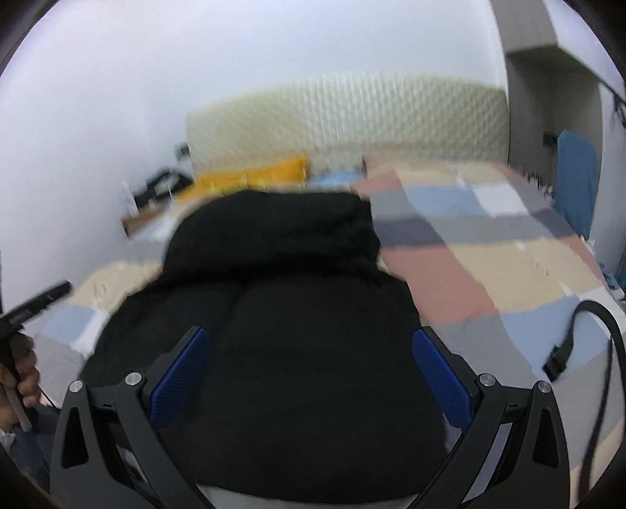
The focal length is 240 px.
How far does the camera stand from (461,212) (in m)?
0.642

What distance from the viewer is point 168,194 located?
122.8 centimetres

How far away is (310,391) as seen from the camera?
0.741 feet

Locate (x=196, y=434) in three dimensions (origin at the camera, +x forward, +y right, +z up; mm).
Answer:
(176, -116, -180)

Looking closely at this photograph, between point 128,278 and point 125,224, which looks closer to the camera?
point 128,278

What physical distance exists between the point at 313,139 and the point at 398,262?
2.708 ft

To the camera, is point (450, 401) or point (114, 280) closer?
point (450, 401)

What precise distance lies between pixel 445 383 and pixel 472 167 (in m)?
0.974

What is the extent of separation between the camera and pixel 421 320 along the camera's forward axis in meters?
0.352

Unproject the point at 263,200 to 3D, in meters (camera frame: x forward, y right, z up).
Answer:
(0.438, -0.088, 0.107)

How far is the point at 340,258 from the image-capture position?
418 millimetres

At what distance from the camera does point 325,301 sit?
365 mm

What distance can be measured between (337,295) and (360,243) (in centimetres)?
11.1

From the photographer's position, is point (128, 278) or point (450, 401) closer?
point (450, 401)

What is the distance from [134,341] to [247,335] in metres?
0.228

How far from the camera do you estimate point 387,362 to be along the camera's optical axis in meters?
0.250

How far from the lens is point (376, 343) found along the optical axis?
287mm

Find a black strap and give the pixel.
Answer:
(565, 348)
